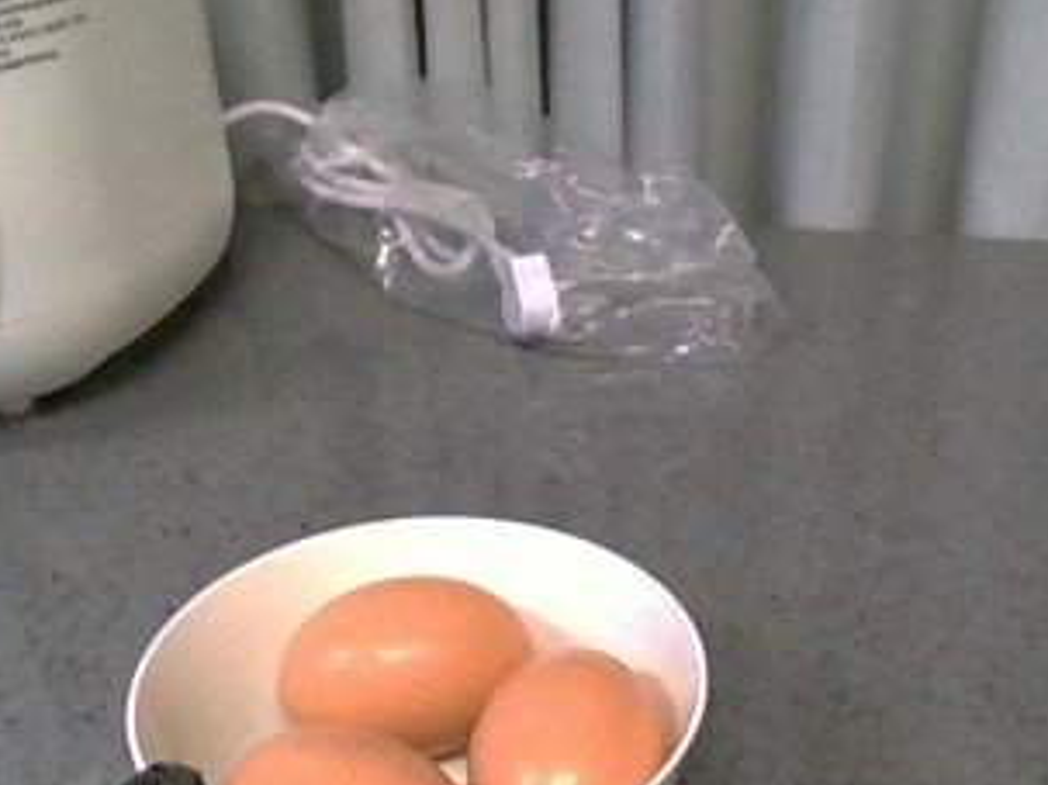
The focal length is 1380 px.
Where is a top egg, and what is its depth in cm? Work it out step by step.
Position in the image: (406, 655)
Endpoints: (298, 632), (504, 680)
Span in pixels = √((504 − 298)² + (680 − 632)²) = 212 px
Real span ≈ 4.9 cm
Distance = focal length × real span ÷ span in pixels = 1380 × 4.9 ÷ 212 = 31.9 cm
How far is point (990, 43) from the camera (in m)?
0.646
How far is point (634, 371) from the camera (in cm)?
53.0
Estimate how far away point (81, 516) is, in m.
0.429
